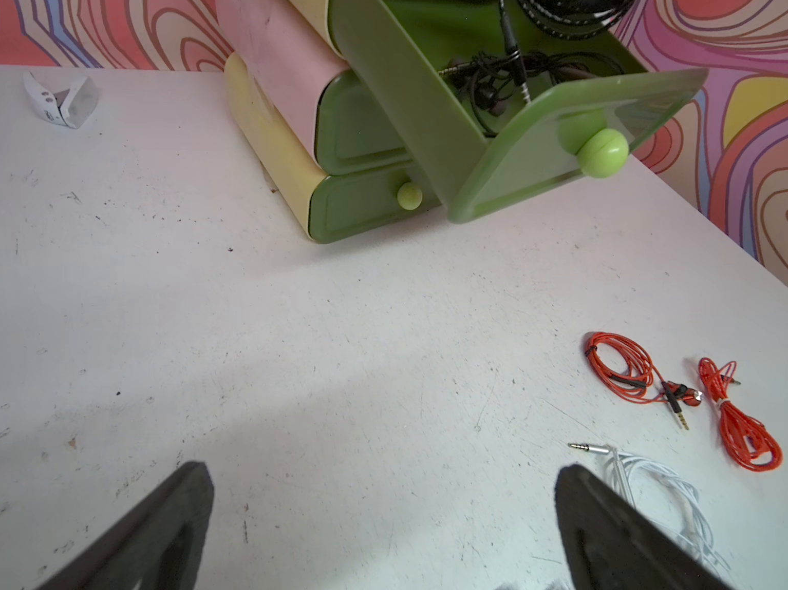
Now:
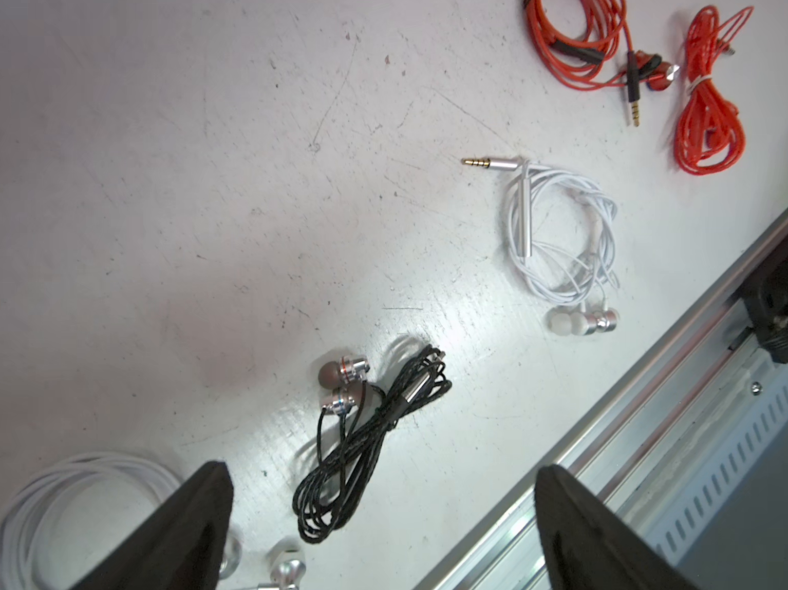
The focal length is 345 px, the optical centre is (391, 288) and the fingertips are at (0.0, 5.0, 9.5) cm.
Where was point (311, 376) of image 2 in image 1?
out of view
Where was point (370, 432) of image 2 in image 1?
out of view
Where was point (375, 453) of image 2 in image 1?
out of view
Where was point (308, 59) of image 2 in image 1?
[472, 379]
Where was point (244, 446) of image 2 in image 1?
out of view
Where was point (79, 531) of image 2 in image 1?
out of view
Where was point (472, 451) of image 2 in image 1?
out of view
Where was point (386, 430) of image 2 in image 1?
out of view
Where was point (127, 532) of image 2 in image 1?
out of view
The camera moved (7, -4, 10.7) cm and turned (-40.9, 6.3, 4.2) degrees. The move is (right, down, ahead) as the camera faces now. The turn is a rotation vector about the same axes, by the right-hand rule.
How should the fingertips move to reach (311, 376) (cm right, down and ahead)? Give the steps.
Match in image 1: out of view, so can't triangulate
Estimated depth ≈ 16.0 cm
Right of the camera ≈ -3.7 cm
Down from the camera ≈ 3.8 cm
Offset = (right, down, depth) − fingertips = (-3.7, 3.8, 16.0) − (0.0, 5.0, 9.5) = (-3.7, -1.2, 6.5) cm
Between the fingers? no
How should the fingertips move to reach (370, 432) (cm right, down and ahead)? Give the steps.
Match in image 1: out of view, so can't triangulate
Estimated depth ≈ 15.9 cm
Right of the camera ≈ -0.9 cm
Down from the camera ≈ 6.2 cm
Offset = (right, down, depth) − fingertips = (-0.9, 6.2, 15.9) − (0.0, 5.0, 9.5) = (-0.9, 1.2, 6.4) cm
Between the fingers? no
